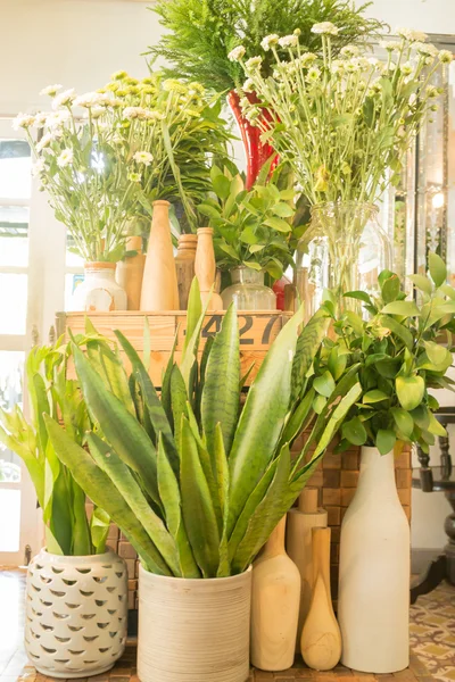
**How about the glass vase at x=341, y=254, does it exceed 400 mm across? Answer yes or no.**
No

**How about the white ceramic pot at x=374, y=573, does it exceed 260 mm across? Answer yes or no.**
No

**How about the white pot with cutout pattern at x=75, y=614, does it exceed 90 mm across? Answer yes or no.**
Yes

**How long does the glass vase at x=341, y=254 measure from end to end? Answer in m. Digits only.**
0.252

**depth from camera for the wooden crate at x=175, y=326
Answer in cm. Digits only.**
193.5

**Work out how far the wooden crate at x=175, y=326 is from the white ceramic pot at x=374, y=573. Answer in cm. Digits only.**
55.7

